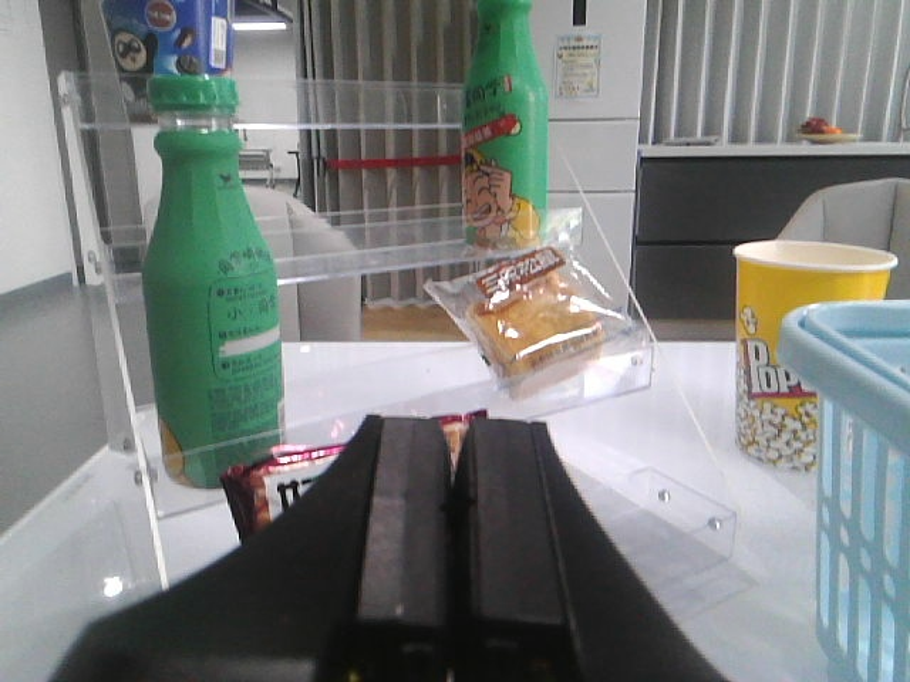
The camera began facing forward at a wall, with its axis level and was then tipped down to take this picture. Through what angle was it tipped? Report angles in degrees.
17
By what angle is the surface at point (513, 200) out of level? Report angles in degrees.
83
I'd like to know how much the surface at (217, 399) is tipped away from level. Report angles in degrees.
88
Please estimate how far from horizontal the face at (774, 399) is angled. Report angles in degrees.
87
